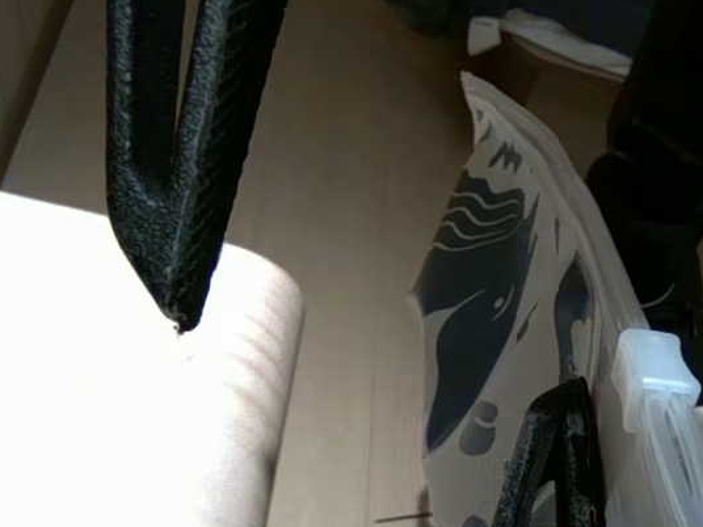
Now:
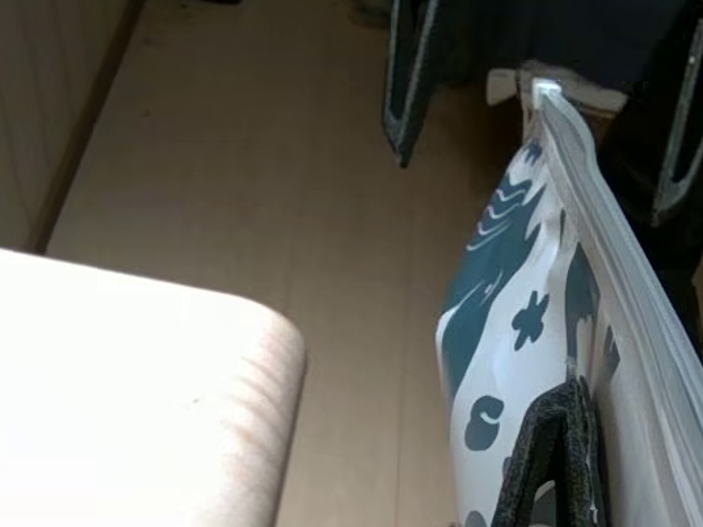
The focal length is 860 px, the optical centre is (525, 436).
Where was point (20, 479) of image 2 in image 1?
[0, 440]
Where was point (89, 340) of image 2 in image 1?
[73, 289]
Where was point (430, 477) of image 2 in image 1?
[404, 437]
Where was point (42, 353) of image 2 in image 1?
[21, 302]
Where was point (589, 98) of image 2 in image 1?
[575, 54]
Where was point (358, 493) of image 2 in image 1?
[330, 454]
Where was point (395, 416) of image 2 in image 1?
[368, 375]
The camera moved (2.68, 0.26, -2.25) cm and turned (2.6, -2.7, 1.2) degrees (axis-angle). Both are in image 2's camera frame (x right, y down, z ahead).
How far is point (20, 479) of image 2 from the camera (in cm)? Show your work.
Match in image 1: (0, 440)
Lens distortion: too large to triangulate
Depth ~ 35.6 cm
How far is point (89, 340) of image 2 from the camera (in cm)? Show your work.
Match in image 1: (73, 289)
Lens distortion: small
Without the rotation = (73, 289) rotated by (-2.6, 2.7, -1.2) degrees = (124, 341)
Disparity in x = 124 - 89 = 35 px
Pixels from centre = 124 - 525 = -401 px
Depth = (focal length * move right - pixels from centre * move ahead) / disparity = (860 * 2.68 - (-401) * (-2.25)) / 35 = (2304.8 - 902.25) / 35 = 1402.55 / 35 = 40.1 cm
